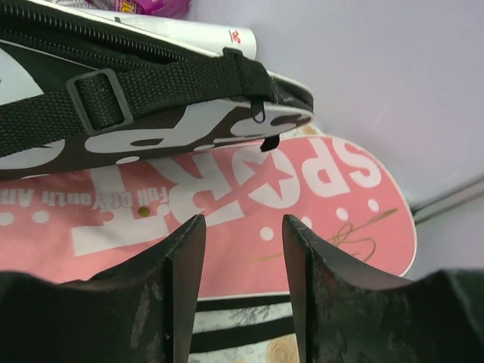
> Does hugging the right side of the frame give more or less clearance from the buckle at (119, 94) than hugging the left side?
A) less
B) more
B) more
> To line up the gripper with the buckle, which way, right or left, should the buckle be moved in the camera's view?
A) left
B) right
B) right
